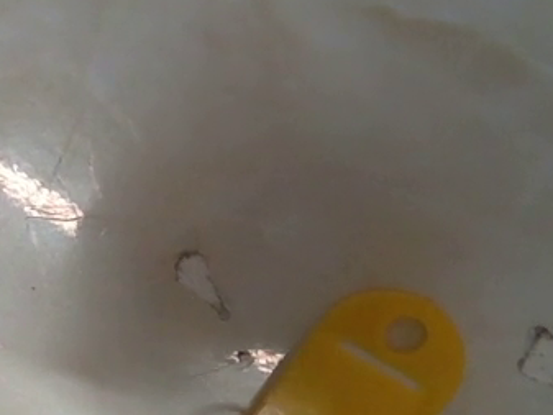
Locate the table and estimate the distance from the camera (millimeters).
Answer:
[163, 71], 87 millimeters

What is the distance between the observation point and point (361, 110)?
0.285 feet

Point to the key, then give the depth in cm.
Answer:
(358, 381), 9.7 cm

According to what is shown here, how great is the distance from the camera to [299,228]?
3.65 inches

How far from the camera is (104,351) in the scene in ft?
0.332

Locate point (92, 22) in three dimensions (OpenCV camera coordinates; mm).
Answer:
(-25, -25, 85)

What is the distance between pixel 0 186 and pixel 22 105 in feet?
0.043

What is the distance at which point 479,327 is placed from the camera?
0.314 feet

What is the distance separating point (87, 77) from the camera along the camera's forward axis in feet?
0.287

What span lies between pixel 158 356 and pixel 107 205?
2.6 centimetres

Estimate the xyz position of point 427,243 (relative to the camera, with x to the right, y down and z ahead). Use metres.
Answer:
(0.021, 0.005, 0.092)

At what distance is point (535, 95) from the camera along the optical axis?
0.085 meters

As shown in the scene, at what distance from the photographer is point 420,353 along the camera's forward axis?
0.096 meters

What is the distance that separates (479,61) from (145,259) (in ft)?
0.174

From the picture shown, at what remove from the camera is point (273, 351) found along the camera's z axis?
9.9 cm

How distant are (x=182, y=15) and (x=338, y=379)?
0.186ft
